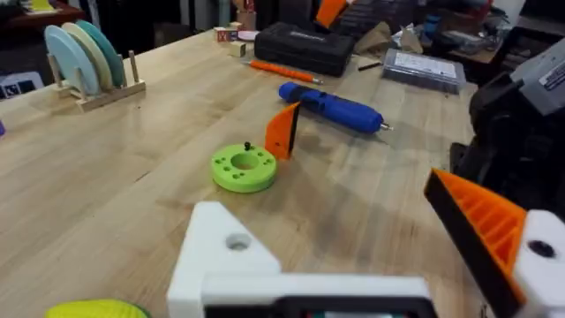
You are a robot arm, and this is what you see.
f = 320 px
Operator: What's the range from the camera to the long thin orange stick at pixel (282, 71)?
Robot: about 74.2 cm
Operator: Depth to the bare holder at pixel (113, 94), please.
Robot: about 55.8 cm
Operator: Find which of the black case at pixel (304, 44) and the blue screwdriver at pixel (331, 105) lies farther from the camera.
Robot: the black case
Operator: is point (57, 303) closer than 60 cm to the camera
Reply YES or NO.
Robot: YES
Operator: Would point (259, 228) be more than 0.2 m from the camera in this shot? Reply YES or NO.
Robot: YES
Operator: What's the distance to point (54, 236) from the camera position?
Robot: about 32.7 cm
